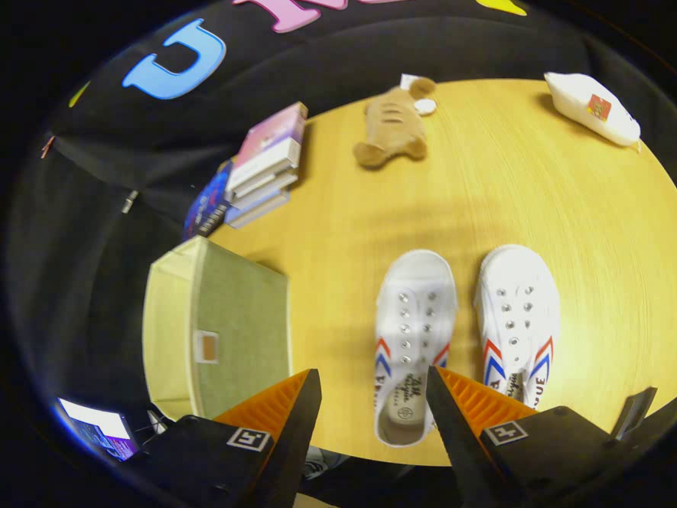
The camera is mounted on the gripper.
Prompt: What's the camera depth reading for the round wooden table at column 565, row 216, in inches? Tell me briefly.
Response: Depth: 8.2 inches.

Prompt: Figure out whether the brown plush toy at column 393, row 128 or the green fabric storage box at column 225, row 332 is nearer the camera. Tell me briefly.
Response: The green fabric storage box is closer to the camera.

Prompt: In terms of depth, which comes first from the camera: point column 475, row 239 or point column 365, row 314? Tell me briefly.
Response: Point column 475, row 239 is closer.

Prompt: From this vantage point, how far off is point column 200, row 366, in inches? Tell me briefly.
Response: Close to 8.5 inches.

Prompt: At what distance from the camera does point column 547, row 136 appear, in inches? Tell me briefly.
Response: It's about 9.9 inches away.

